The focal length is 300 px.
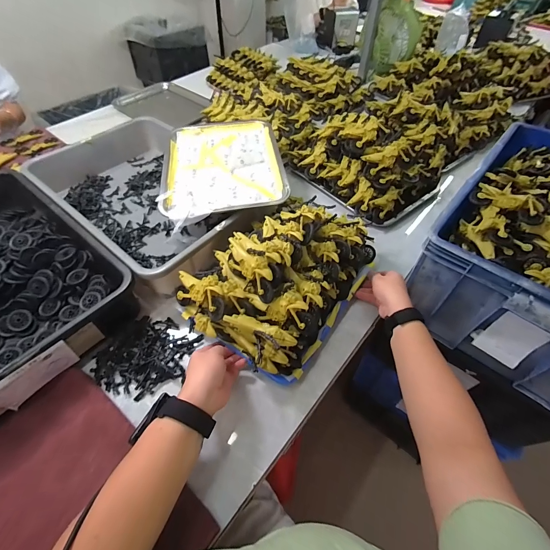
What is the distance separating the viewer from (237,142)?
2.481 ft

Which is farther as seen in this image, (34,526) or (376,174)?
(376,174)

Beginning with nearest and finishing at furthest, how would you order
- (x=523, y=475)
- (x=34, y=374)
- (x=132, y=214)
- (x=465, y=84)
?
1. (x=34, y=374)
2. (x=132, y=214)
3. (x=465, y=84)
4. (x=523, y=475)

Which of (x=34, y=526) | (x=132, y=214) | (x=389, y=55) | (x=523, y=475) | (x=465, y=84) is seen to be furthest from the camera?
(x=523, y=475)

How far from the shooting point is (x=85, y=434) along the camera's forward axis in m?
0.437

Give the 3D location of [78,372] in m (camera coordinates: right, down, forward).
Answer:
(-0.316, 0.156, 0.486)

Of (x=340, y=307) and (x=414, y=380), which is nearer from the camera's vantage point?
(x=414, y=380)

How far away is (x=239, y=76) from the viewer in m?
1.128

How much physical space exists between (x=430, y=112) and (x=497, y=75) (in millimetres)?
541

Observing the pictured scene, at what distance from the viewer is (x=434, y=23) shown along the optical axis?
155.8 cm

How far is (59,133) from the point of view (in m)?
0.998

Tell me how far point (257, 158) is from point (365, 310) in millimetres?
421

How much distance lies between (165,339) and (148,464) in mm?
235

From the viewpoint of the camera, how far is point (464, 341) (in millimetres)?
582

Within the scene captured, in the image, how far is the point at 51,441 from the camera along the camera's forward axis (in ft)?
1.416

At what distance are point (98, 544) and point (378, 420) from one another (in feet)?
3.563

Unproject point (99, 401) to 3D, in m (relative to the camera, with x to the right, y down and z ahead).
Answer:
(-0.267, 0.192, 0.459)

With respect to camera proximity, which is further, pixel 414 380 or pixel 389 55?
pixel 389 55

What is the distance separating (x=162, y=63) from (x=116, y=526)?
8.376ft

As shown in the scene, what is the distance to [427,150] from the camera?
830 mm

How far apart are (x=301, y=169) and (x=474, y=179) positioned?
1.329 feet

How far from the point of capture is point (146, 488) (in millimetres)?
314

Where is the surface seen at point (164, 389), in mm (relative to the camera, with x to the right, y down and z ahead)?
(-178, 183, 485)
